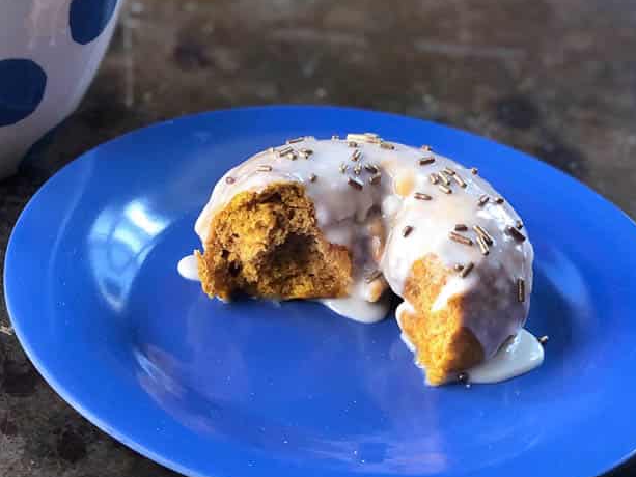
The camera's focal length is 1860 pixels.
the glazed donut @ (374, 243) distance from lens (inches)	19.9
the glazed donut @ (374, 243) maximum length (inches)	3.5
